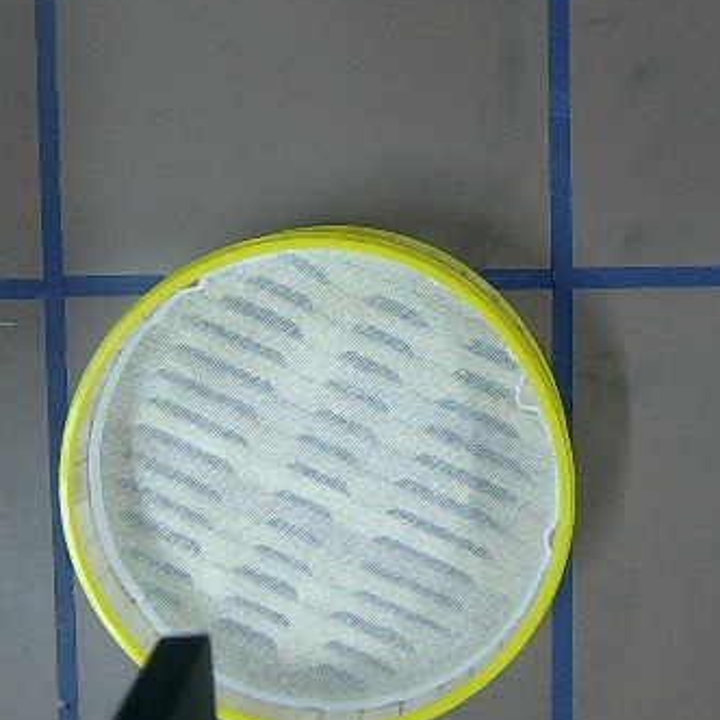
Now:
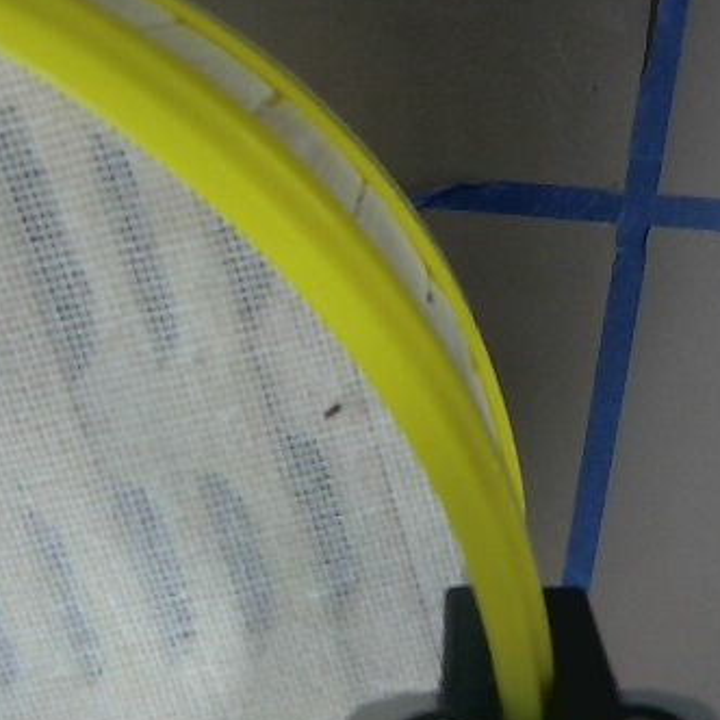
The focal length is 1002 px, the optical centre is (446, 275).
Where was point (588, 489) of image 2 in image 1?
out of view
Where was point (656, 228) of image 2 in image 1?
out of view
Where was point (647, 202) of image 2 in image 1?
out of view
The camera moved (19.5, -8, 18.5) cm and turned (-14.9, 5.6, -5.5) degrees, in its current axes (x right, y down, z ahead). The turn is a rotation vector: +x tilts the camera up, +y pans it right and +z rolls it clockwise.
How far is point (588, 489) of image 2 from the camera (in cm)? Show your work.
Same point in image 1: out of view, so can't triangulate
Depth by eye ≈ 32.7 cm
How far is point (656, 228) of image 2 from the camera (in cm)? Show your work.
Same point in image 1: out of view, so can't triangulate
Depth by eye ≈ 29.9 cm
